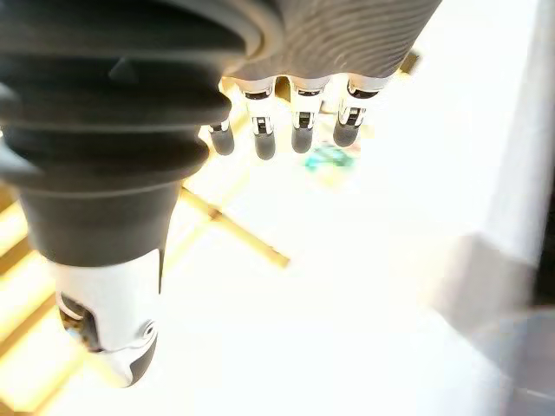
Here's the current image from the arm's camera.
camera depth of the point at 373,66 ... 9.4 centimeters
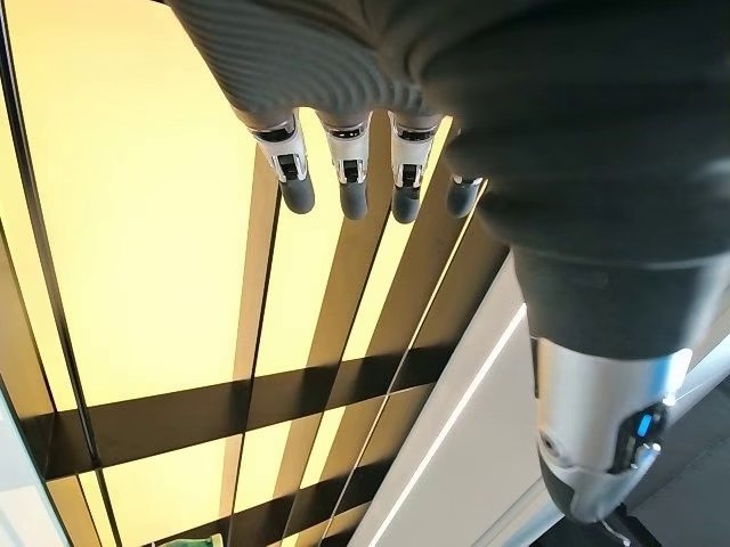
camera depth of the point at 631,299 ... 6.2 centimeters
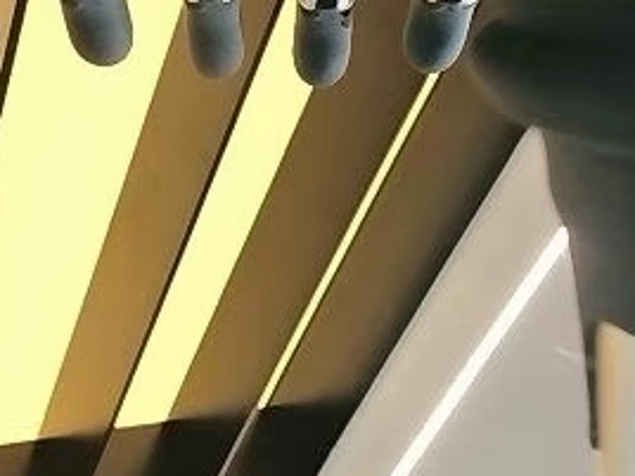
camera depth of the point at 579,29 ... 6.5 centimeters
